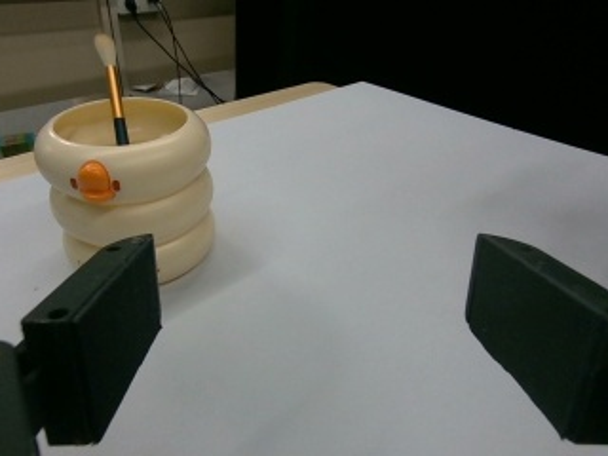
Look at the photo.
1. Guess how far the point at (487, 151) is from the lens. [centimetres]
Looks like 49.4 cm.
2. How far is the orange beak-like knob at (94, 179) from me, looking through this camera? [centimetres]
The orange beak-like knob at (94, 179) sits about 20.6 cm away.
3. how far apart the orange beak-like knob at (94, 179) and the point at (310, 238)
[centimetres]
~17.0 cm
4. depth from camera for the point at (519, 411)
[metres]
Close to 0.221 m.
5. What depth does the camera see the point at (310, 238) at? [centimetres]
Approximately 32.9 cm.
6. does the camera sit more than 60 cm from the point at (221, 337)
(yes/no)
No
